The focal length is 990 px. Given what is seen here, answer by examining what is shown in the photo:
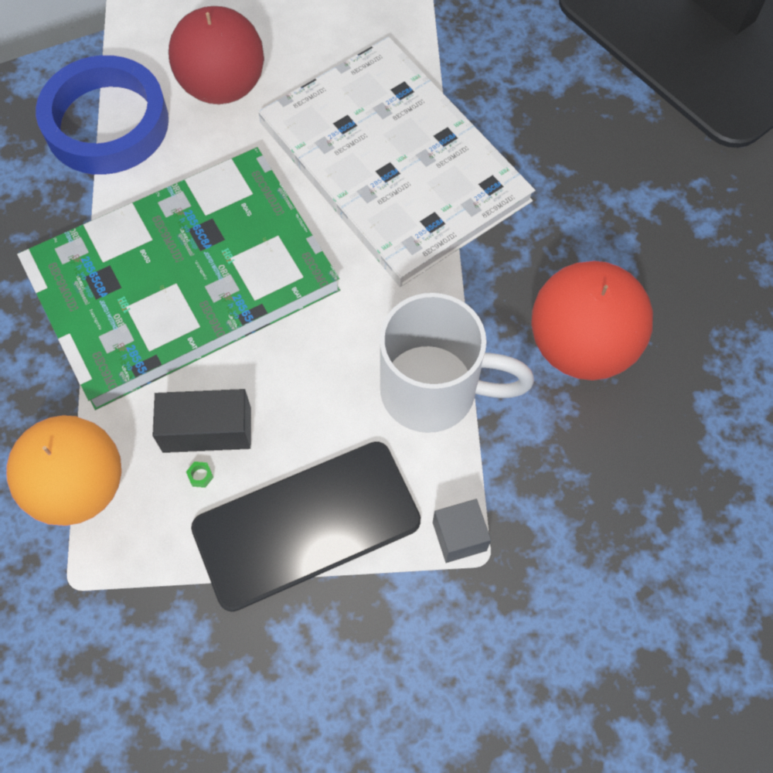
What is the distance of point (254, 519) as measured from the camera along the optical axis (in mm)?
671

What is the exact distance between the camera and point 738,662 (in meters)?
0.643

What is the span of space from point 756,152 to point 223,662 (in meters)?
0.575

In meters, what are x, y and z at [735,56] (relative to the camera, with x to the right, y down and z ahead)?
(0.294, -0.279, 0.832)

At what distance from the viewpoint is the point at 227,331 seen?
0.716 m

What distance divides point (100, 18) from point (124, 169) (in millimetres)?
391

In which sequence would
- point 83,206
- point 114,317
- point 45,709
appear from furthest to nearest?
point 83,206
point 114,317
point 45,709

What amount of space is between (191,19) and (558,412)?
0.415 metres

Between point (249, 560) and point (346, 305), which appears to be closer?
point (249, 560)

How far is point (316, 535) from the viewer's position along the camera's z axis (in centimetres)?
66.7

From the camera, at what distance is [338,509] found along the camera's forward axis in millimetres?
674

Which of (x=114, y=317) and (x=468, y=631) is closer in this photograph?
(x=468, y=631)

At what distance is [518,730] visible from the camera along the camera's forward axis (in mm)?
626

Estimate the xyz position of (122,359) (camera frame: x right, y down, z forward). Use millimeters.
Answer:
(-189, -20, 707)

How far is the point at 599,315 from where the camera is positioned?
2.163 feet

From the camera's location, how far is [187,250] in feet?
2.438

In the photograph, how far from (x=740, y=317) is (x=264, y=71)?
0.437 metres
